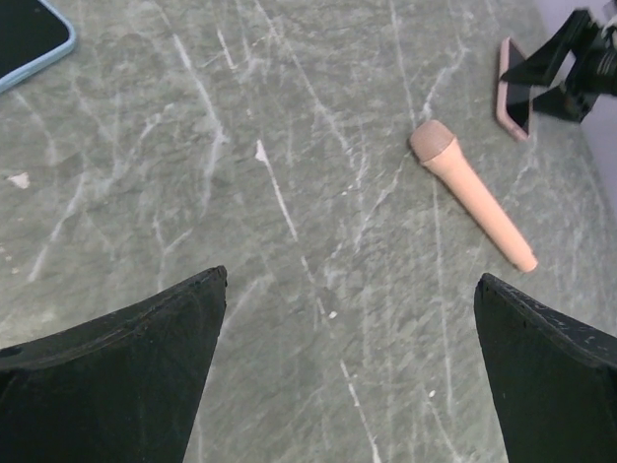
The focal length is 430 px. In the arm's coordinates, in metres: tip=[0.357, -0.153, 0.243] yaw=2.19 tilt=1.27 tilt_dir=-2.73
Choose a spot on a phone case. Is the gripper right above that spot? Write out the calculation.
Phone case: pixel (46, 59)
Spot straight below the gripper: (197, 326)
Error right in the image ≈ -0.133 m
Error up in the image ≈ 0.177 m
Image right, in the arm's axes = (cos(yaw), sin(yaw)) = (cos(2.19), sin(2.19)) = (-0.580, 0.814)
Image up, in the arm's axes = (-sin(yaw), cos(yaw)) = (-0.814, -0.580)
Move = error right × image right + error up × image up = -0.133 × (-0.580, 0.814) + 0.177 × (-0.814, -0.580) = (-0.067, -0.211) m
Target = tip + move = (0.357, -0.153) + (-0.067, -0.211) = (0.290, -0.364) m
Length of the move = √((-0.067)² + (-0.211)²) = 0.221 m
Lined up (within 0.02 m)? 0.221 ≥ 0.02, so no
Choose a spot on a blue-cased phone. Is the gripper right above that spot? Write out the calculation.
Blue-cased phone: pixel (12, 34)
Spot straight below the gripper: (197, 326)
Error right in the image ≈ -0.154 m
Error up in the image ≈ 0.187 m
Image right, in the arm's axes = (cos(yaw), sin(yaw)) = (cos(2.19), sin(2.19)) = (-0.580, 0.814)
Image up, in the arm's axes = (-sin(yaw), cos(yaw)) = (-0.814, -0.580)
Move = error right × image right + error up × image up = -0.154 × (-0.580, 0.814) + 0.187 × (-0.814, -0.580) = (-0.063, -0.234) m
Target = tip + move = (0.357, -0.153) + (-0.063, -0.234) = (0.294, -0.387) m
Length of the move = √((-0.063)² + (-0.234)²) = 0.242 m
Lined up (within 0.02 m)? 0.242 ≥ 0.02, so no
